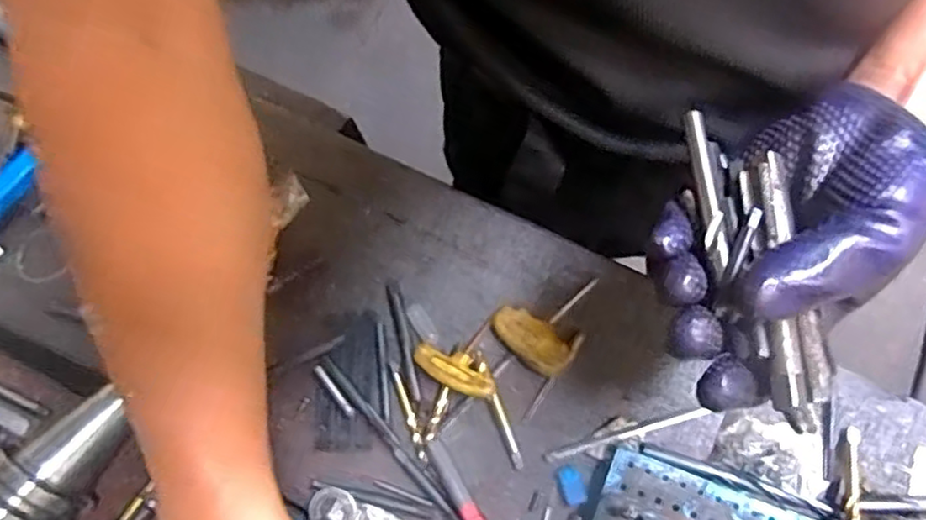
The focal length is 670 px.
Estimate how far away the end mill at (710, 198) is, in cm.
29.3
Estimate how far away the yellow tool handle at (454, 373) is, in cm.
43.8
